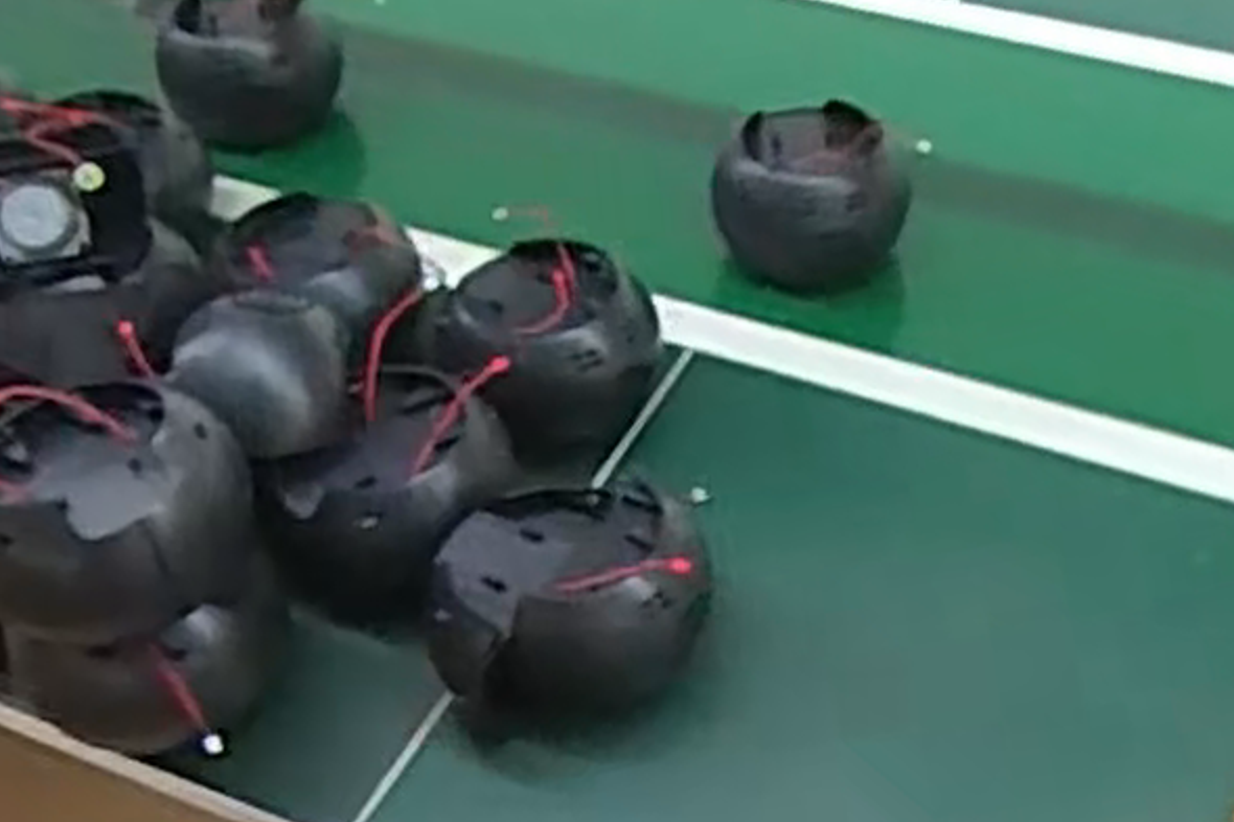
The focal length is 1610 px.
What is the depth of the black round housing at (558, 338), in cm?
98.1
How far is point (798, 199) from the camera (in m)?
1.070
